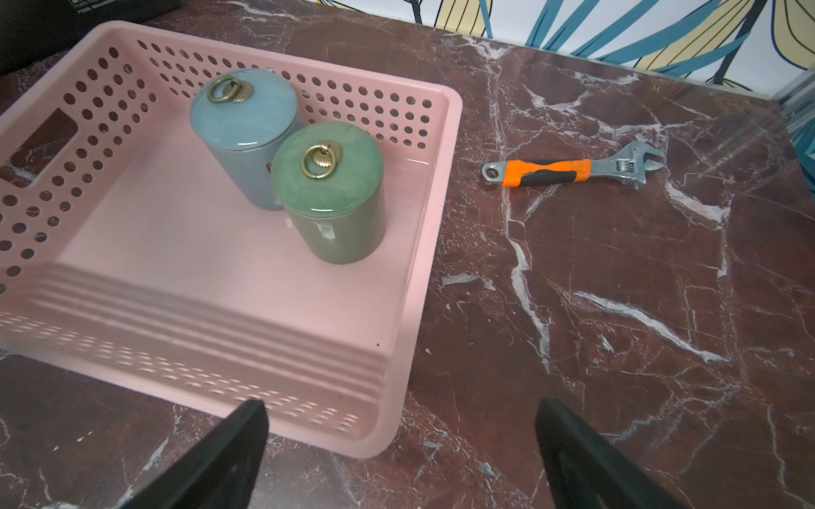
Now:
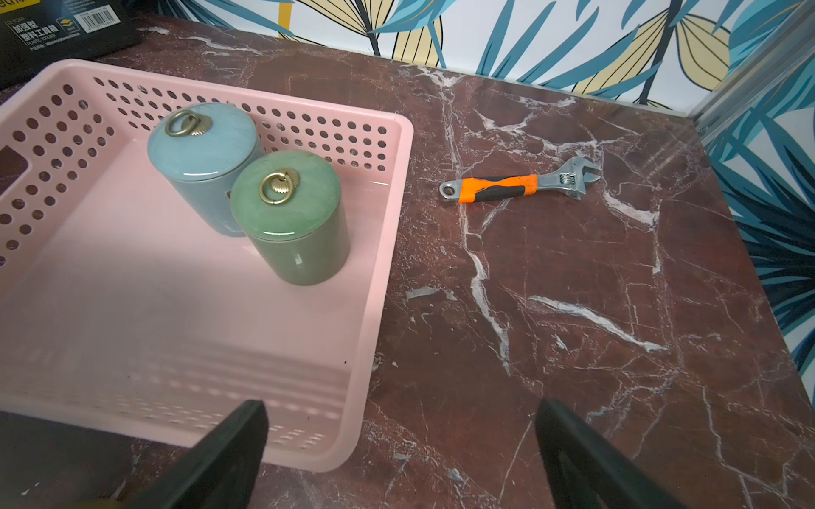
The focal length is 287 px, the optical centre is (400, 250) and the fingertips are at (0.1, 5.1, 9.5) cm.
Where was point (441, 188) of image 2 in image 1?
[484, 169]
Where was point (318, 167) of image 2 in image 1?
[360, 141]
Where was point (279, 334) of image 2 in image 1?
[313, 311]
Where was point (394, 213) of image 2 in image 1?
[440, 195]
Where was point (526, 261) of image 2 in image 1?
[572, 253]
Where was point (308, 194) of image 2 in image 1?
[350, 170]
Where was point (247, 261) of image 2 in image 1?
[283, 235]
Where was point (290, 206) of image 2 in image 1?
[332, 182]
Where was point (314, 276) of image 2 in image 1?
[349, 255]
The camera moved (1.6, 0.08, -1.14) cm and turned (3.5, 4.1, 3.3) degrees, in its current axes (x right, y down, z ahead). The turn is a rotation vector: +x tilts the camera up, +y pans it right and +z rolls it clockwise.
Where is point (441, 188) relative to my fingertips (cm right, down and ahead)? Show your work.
Same point in image 1: (484, 169)
Lens distortion: small
With the camera's turn undone = (484, 169) rotated by (-3.5, -4.1, -3.3) degrees = (457, 185)
Parallax in x = 457 - 441 = 16 px
Pixels from centre = 457 - 400 = 57 px
Depth = (focal length · move right - pixels from centre · move ahead) / parallax = (287 · 1.6 - 57 · (-1.14)) / 16 = (459.2 - (-64.98)) / 16 = 524.18 / 16 = 32.8 cm
Right of the camera ≈ 4.7 cm
Down from the camera ≈ -6.7 cm
Offset = (right, down, depth) - fingertips = (4.7, -6.7, 32.8) - (0.1, 5.1, 9.5) = (4.6, -11.8, 23.3) cm
Would closing now pinch that exact spot? no
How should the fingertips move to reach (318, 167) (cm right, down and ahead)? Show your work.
Same point in image 1: (360, 141)
Lens distortion: small, but non-square pixels can throw off triangulation
Depth ≈ 22.1 cm
Right of the camera ≈ -6.3 cm
Down from the camera ≈ -6.0 cm
Offset = (right, down, depth) - fingertips = (-6.3, -6.0, 22.1) - (0.1, 5.1, 9.5) = (-6.4, -11.1, 12.6) cm
Would closing now pinch that exact spot? no
